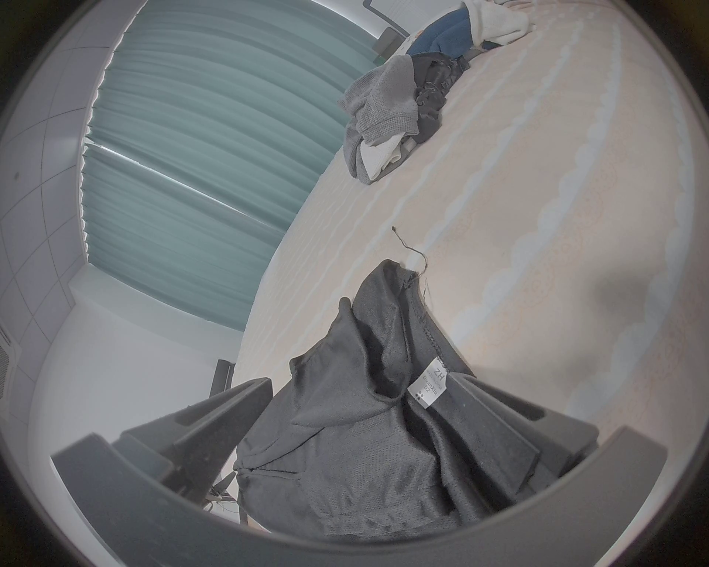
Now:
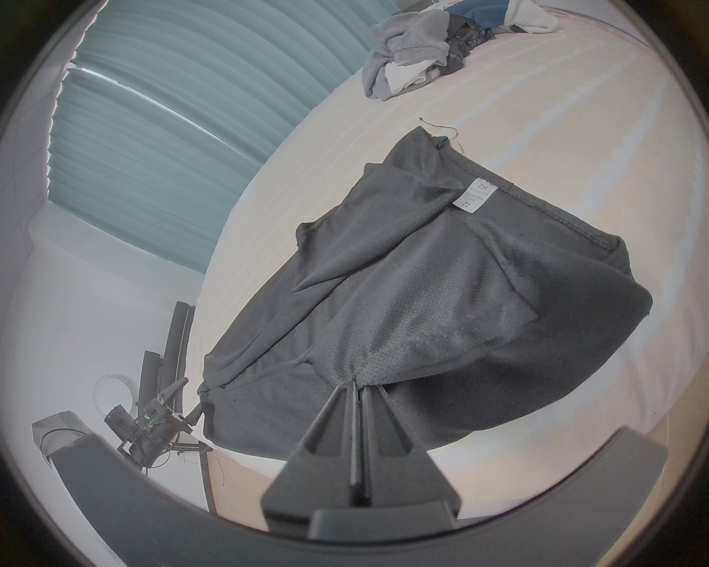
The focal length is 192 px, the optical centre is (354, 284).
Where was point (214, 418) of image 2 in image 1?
[245, 492]
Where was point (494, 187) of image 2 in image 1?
[450, 378]
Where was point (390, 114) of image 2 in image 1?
[370, 211]
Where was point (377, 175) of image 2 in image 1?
[343, 329]
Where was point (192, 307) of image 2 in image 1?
[232, 364]
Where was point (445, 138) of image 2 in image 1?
[413, 275]
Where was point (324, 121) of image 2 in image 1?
[325, 199]
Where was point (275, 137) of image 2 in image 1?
[292, 204]
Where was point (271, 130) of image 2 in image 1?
[288, 198]
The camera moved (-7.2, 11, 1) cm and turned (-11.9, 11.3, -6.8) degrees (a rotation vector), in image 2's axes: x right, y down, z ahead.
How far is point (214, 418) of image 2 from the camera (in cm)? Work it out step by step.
In image 1: (245, 492)
Lens distortion: too large to triangulate
Estimated depth: about 26.6 cm
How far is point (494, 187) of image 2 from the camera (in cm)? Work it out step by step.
In image 1: (450, 378)
Lens distortion: too large to triangulate
Estimated depth: about 11.2 cm
